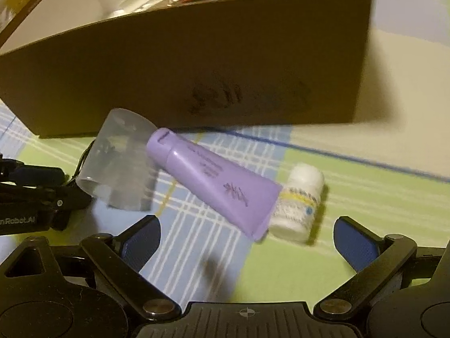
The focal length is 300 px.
Operator: If the robot shifts sideways to the camera's left, does it go away from or toward the bottle @ (295, 209)?
Robot: away from
Operator: After exchanging the two side halves of this picture, would the right half contain the bottle @ (295, 209)?
Robot: no
